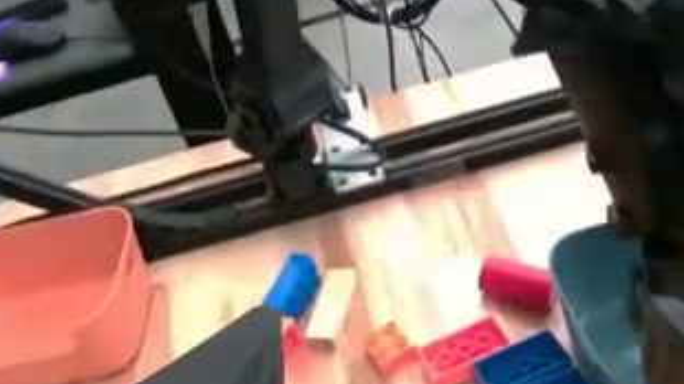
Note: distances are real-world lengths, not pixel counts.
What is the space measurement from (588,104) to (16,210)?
682mm

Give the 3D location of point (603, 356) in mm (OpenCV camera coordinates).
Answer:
(193, 121, 510)

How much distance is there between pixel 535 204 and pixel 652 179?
0.297m

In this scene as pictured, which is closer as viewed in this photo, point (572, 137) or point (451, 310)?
point (451, 310)

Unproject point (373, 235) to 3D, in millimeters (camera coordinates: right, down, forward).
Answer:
(32, 42, 681)

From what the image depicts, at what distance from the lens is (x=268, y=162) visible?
0.697 m

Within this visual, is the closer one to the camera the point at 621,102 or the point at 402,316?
the point at 621,102

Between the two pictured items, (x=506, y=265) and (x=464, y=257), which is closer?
(x=506, y=265)

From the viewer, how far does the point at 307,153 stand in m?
0.703

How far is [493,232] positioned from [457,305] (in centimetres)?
9.1

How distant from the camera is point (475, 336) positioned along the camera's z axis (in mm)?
540

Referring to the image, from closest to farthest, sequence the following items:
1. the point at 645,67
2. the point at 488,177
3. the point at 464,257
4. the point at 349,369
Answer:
1. the point at 645,67
2. the point at 349,369
3. the point at 464,257
4. the point at 488,177

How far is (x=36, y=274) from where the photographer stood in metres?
0.711

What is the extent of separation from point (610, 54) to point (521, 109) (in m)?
0.427

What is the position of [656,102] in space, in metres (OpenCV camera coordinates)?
(0.156, -0.044, 0.347)

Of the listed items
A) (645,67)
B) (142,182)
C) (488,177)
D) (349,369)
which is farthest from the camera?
(142,182)

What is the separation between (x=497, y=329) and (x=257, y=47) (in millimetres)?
297

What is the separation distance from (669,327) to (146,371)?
581mm

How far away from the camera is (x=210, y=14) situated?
3.248 feet

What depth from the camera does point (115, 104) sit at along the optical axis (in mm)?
1101

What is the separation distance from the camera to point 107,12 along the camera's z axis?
109.4 centimetres

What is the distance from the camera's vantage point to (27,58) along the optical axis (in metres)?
1.050

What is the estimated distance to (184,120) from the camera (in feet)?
3.510
